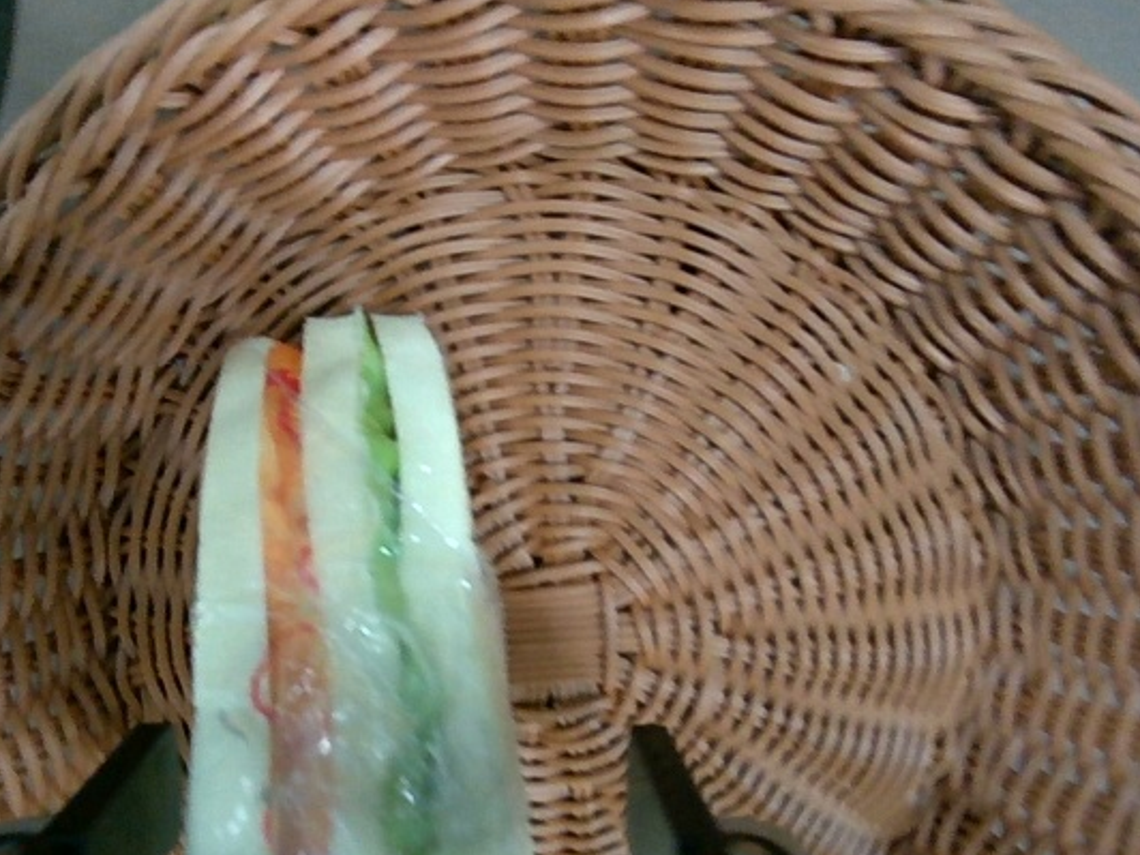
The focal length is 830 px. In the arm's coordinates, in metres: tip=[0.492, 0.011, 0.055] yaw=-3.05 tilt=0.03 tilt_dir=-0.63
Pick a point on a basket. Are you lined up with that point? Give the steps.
Basket: pixel (768, 243)
Where the gripper would land: (409, 744)
Gap right in the picture ≈ 0.079 m
Gap up in the picture ≈ 0.101 m
Picture right, in the arm's axes = (cos(yaw), sin(yaw)) = (cos(-3.05), sin(-3.05)) = (-0.996, -0.091)
Picture up, in the arm's axes = (-sin(yaw), cos(yaw)) = (0.091, -0.996)
Move = gap right * picture right + gap up * picture up = 0.079 * (-0.996, -0.091) + 0.101 * (0.091, -0.996) = (-0.069, -0.108) m
New position = tip + move = (0.492, 0.011) + (-0.069, -0.108) = (0.423, -0.097) m
Distance to move = sqrt((-0.069)^2 + (-0.108)^2) = 0.128 m
Lined up (within 0.02 m)? 0.128 >= 0.02, so no
